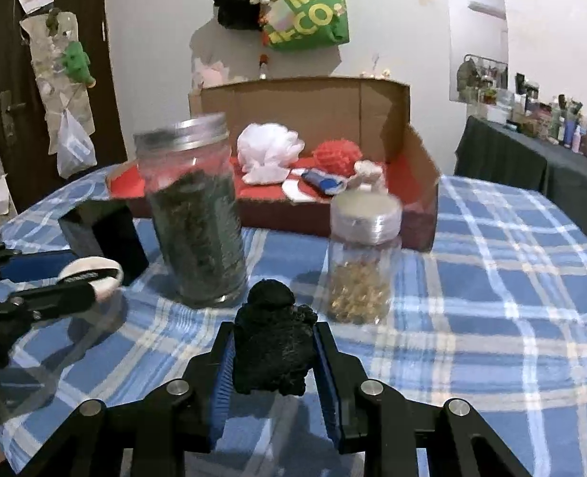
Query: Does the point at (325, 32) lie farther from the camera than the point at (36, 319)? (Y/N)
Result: Y
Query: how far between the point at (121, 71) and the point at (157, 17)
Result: The distance of the point at (121, 71) from the point at (157, 17) is about 39.3 cm.
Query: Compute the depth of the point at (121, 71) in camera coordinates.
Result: The estimated depth of the point at (121, 71) from the camera is 128.1 cm.
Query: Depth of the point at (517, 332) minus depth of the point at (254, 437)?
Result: Seen from the camera, the point at (517, 332) lies further off than the point at (254, 437) by about 2.9 cm.
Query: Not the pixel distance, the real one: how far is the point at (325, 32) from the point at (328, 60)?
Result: A string stretched from the point at (325, 32) to the point at (328, 60) would measure 21.1 cm.
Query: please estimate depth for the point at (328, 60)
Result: The depth of the point at (328, 60) is 109.9 cm.
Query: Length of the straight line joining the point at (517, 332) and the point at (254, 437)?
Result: The distance from the point at (517, 332) to the point at (254, 437) is 17.4 cm.
